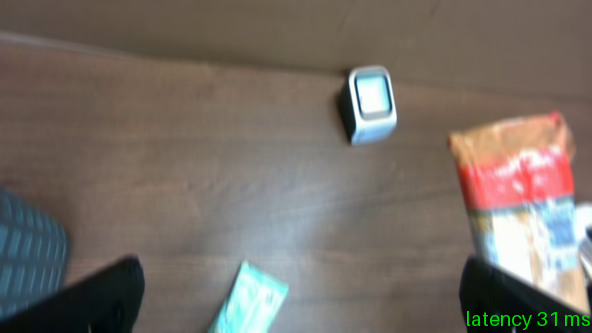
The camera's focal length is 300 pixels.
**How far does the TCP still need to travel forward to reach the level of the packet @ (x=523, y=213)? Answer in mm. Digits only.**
140

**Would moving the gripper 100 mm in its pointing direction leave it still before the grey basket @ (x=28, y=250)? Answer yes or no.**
Yes.

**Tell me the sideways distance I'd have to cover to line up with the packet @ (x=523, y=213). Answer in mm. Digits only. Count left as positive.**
-192

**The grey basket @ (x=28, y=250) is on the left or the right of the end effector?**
left

